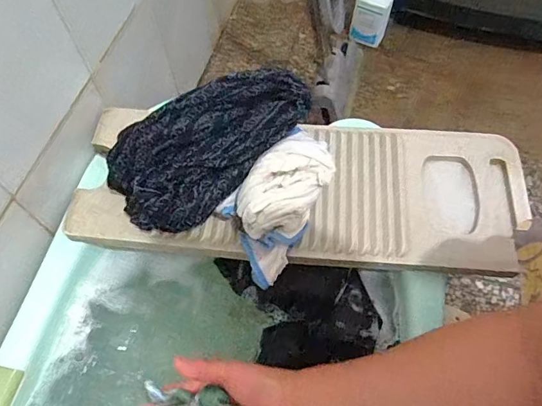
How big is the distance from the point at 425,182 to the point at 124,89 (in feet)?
1.960

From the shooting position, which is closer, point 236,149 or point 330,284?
point 236,149

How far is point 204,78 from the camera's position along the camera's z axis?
3.330 feet

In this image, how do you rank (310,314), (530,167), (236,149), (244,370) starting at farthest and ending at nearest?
1. (530,167)
2. (310,314)
3. (236,149)
4. (244,370)

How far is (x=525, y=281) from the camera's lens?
0.403 m

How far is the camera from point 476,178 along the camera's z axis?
22.66 inches

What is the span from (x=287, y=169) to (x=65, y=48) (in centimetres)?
32.4

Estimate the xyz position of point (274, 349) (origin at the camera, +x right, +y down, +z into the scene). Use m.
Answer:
(0.004, 0.179, 0.523)

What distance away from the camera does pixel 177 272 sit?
0.580 m

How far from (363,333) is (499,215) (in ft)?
0.761

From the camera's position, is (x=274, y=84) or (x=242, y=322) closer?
(x=274, y=84)

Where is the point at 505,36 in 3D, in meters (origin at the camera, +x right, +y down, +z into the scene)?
(0.580, -0.412, 1.049)

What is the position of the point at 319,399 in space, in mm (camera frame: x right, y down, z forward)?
(43, 174, 376)

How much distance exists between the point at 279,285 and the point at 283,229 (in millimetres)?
98

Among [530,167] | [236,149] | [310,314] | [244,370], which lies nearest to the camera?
[244,370]

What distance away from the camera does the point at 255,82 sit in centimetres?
49.8

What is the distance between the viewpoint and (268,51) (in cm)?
107.9

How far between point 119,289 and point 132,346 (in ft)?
0.252

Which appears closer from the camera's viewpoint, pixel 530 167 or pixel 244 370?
pixel 244 370

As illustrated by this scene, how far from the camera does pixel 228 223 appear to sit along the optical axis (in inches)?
20.90

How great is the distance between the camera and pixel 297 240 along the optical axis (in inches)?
20.10

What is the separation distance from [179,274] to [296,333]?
176mm

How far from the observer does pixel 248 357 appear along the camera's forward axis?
535 millimetres
